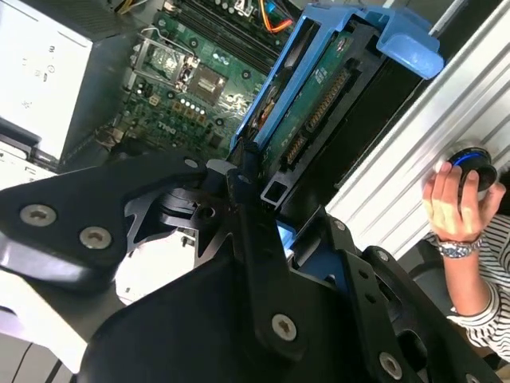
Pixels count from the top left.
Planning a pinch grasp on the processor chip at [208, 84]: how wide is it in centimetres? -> 4.0
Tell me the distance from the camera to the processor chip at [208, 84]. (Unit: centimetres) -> 41.6
